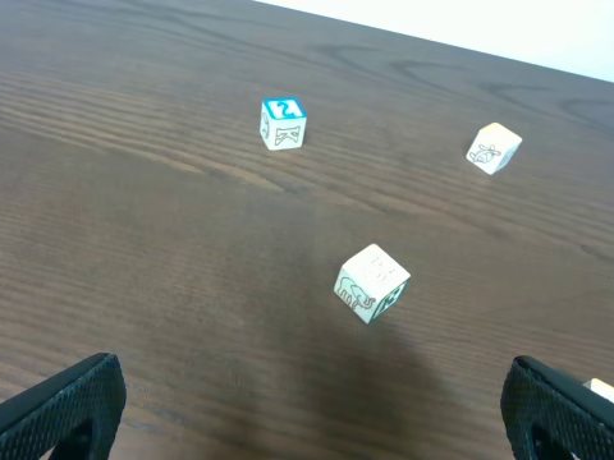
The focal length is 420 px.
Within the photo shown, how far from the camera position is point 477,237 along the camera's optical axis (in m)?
0.32

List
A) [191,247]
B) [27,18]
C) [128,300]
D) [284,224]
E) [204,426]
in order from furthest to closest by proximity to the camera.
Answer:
[27,18], [284,224], [191,247], [128,300], [204,426]

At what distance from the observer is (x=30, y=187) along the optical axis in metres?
0.28

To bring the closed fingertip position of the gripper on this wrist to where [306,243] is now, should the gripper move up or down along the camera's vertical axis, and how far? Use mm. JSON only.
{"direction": "up", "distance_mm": 25}

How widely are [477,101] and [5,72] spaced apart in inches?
18.15

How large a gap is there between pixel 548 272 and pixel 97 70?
418 millimetres

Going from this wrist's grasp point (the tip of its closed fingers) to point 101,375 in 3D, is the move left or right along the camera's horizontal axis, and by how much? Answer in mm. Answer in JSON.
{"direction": "left", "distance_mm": 43}

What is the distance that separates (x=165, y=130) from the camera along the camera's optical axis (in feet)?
1.12

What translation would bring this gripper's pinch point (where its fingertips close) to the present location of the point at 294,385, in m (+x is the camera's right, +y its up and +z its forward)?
(-0.006, -0.048, 0.124)

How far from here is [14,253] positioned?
0.24m

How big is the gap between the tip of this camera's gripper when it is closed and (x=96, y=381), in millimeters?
44

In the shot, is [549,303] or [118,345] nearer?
[118,345]

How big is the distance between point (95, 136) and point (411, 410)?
29.7 cm

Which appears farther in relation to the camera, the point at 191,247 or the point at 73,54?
the point at 73,54

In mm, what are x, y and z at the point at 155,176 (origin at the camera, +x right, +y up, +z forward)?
(-111, 39, 304)

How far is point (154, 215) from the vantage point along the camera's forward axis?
0.28 metres

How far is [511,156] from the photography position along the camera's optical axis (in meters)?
0.39

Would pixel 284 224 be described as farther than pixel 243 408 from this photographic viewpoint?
Yes

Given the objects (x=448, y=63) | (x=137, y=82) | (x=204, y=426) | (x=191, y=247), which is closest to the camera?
(x=204, y=426)

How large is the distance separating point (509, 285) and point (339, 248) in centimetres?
12.2

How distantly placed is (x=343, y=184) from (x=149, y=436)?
0.712 ft

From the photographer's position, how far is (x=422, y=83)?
463 millimetres

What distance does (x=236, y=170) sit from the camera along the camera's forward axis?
322 mm

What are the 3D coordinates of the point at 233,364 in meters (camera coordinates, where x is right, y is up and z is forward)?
(-0.039, -0.072, 0.222)

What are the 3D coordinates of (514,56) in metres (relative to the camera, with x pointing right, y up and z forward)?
(0.289, 0.241, 0.572)

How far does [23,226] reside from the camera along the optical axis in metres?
0.26

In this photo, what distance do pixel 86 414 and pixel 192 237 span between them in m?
0.20
